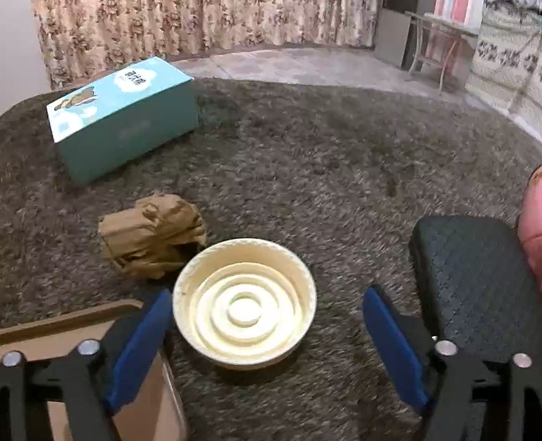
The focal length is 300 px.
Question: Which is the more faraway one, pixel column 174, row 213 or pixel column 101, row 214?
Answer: pixel column 101, row 214

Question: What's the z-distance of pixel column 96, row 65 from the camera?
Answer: 1644 millimeters

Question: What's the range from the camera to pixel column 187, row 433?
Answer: 90 millimeters

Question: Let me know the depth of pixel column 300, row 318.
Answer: 117 millimeters

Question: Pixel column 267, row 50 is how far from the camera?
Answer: 2135 millimeters

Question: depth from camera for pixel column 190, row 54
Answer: 1922 millimeters

